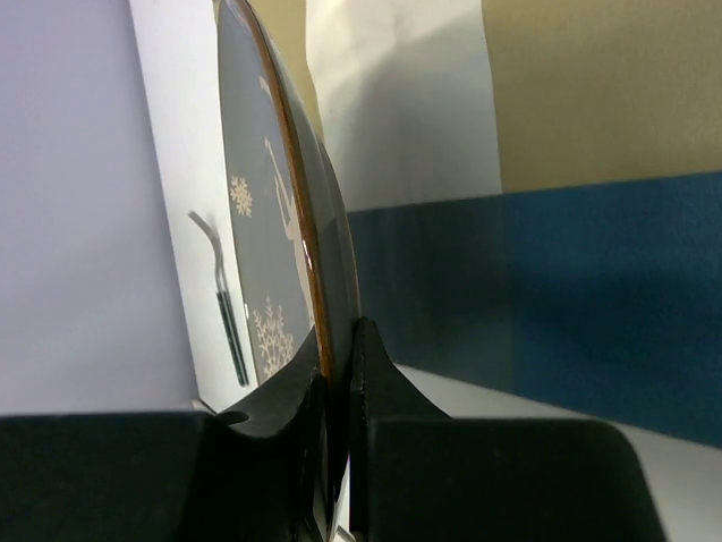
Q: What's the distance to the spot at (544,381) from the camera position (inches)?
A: Looks like 7.7 inches.
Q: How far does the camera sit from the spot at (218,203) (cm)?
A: 52.8 centimetres from the camera.
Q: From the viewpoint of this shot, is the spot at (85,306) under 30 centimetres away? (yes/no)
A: no
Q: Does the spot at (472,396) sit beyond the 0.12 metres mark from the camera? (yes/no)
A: yes
